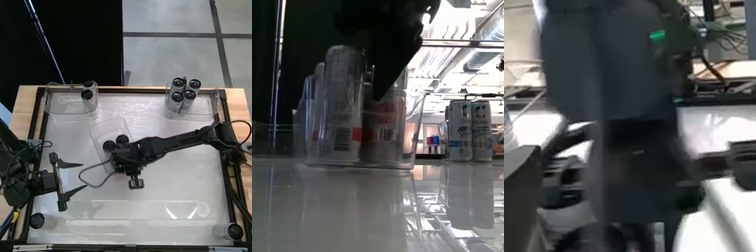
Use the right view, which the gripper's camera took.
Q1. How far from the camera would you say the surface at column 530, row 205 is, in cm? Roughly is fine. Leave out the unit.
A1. 10

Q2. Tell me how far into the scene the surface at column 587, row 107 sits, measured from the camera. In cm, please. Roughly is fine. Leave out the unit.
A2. 21

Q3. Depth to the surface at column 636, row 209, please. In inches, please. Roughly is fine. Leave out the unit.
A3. 10

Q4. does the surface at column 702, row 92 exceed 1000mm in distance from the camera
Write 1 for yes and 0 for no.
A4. 0

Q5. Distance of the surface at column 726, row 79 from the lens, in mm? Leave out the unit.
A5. 782

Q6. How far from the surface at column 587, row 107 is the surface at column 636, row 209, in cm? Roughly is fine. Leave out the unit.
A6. 7

